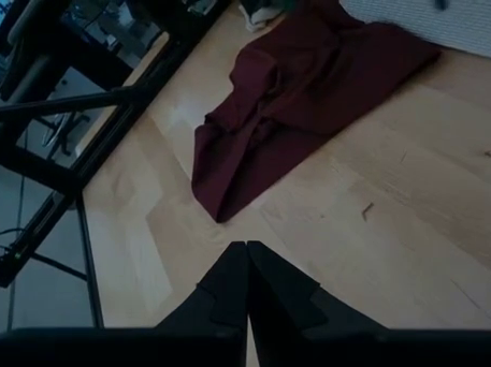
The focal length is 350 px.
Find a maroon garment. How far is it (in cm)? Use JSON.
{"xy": [322, 69], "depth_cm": 33.9}
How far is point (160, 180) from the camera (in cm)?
49.7
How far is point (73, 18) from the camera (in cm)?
99.5
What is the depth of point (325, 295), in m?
0.070
